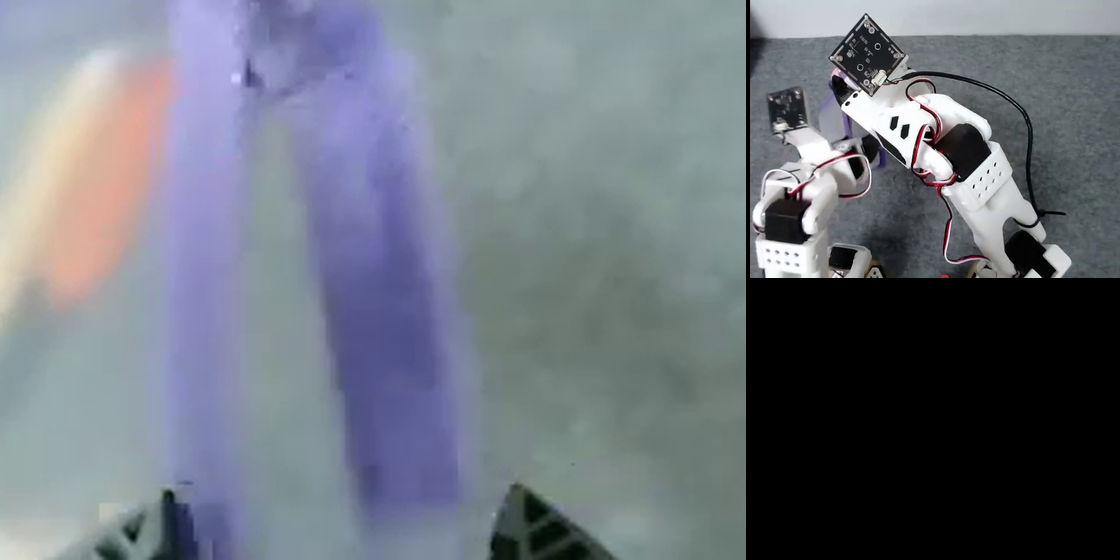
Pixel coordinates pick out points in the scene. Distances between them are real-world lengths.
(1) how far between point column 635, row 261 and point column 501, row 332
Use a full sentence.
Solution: The straight-line distance between point column 635, row 261 and point column 501, row 332 is 6.9 centimeters.
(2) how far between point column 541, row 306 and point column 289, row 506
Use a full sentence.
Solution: The straight-line distance between point column 541, row 306 and point column 289, row 506 is 12.5 centimeters.
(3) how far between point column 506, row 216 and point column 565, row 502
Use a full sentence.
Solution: The straight-line distance between point column 506, row 216 and point column 565, row 502 is 10.8 centimeters.
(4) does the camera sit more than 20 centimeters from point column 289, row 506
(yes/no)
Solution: Yes
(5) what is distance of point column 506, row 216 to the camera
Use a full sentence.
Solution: Point column 506, row 216 lies at roughly 40.4 centimeters from the camera.
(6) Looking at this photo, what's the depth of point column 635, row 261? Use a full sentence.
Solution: Seen from the camera, point column 635, row 261 lies at a depth of 41.6 centimeters.
